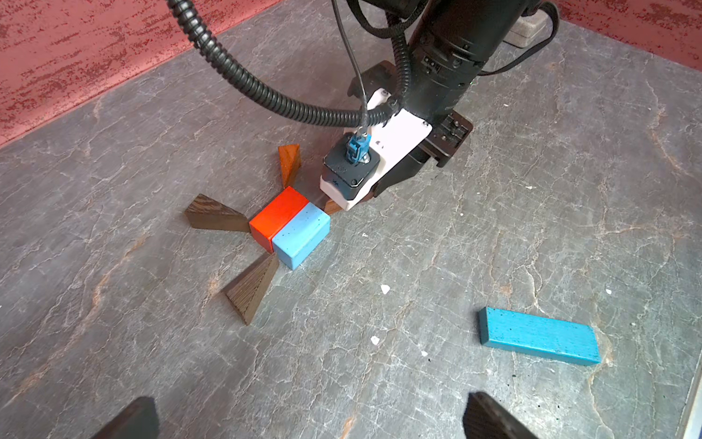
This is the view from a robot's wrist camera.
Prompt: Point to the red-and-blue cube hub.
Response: (287, 227)

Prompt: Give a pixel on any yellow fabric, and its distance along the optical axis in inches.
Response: I can't tell, because I don't see any yellow fabric.

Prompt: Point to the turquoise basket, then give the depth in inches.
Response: I don't see any turquoise basket in this image.

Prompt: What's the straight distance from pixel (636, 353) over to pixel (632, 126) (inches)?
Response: That's roughly 12.1 in.

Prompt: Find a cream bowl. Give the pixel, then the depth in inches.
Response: There isn't a cream bowl in this view.

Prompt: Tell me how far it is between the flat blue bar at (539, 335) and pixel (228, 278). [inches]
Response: Just about 11.3 in.

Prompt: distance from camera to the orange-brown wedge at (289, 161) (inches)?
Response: Somewhere near 13.8 in.

